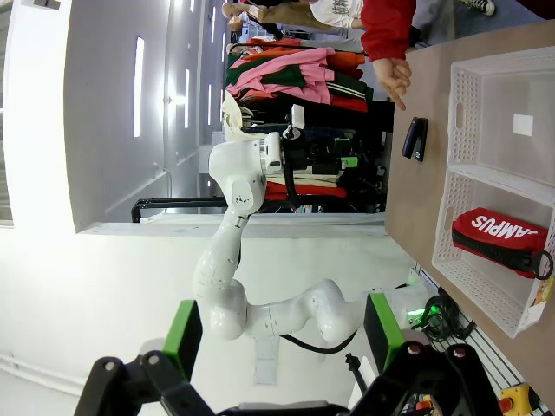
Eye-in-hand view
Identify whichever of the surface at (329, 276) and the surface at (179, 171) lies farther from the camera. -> The surface at (179, 171) lies farther out.
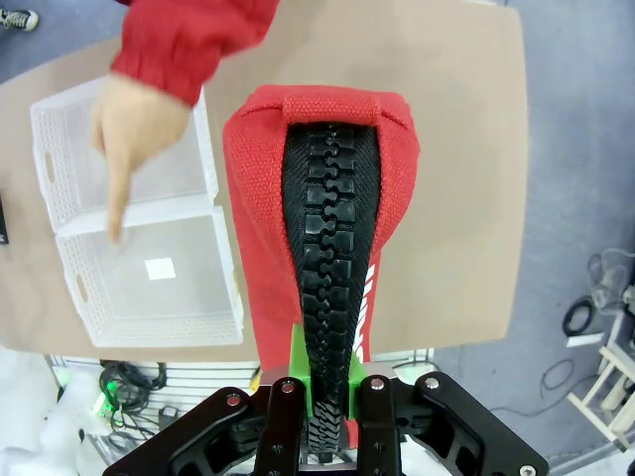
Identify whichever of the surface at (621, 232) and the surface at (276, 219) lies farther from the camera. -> The surface at (621, 232) lies farther out.
